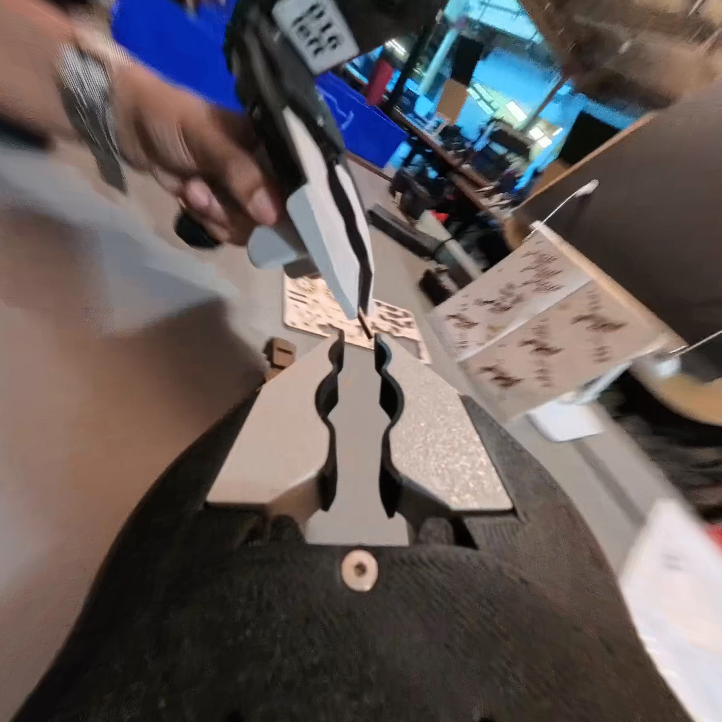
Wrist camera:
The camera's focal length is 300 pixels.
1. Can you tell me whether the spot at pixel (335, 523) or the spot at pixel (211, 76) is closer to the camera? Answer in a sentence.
Out of the spot at pixel (335, 523) and the spot at pixel (211, 76), closest to the camera is the spot at pixel (335, 523).
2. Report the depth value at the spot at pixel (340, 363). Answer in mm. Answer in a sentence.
The camera sees the spot at pixel (340, 363) at a depth of 126 millimeters.
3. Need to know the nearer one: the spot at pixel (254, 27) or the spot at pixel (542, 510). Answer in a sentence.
Between the spot at pixel (254, 27) and the spot at pixel (542, 510), the one that comes first in depth is the spot at pixel (542, 510).
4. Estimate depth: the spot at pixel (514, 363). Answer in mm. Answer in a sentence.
The camera sees the spot at pixel (514, 363) at a depth of 338 millimeters.
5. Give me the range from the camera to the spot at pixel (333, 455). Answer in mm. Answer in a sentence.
Measured from the camera, the spot at pixel (333, 455) is 74 millimeters away.
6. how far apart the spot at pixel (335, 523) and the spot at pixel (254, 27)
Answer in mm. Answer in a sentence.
The 3D distance between the spot at pixel (335, 523) and the spot at pixel (254, 27) comes to 258 millimeters.
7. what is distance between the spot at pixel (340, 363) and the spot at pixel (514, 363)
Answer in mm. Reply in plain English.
Straight-line distance, the spot at pixel (340, 363) to the spot at pixel (514, 363): 278 millimeters.
